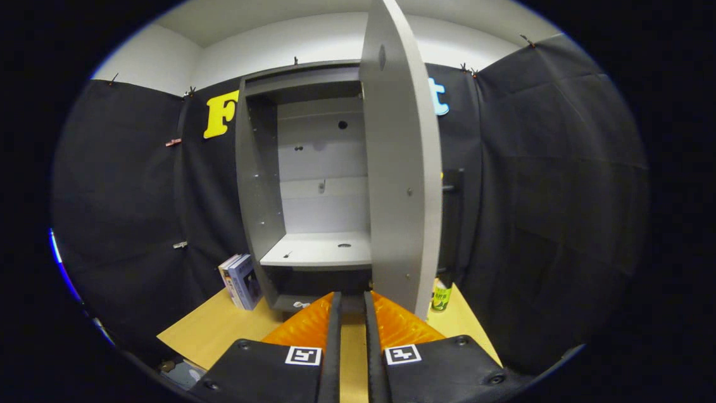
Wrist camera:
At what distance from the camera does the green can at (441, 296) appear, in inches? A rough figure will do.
Looks like 26in.
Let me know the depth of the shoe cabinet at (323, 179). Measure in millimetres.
That's 772mm.
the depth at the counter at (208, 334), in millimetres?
It's about 435mm away.
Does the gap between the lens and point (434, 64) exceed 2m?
no
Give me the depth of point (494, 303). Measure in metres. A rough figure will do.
Close to 0.88m.
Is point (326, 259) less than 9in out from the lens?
no
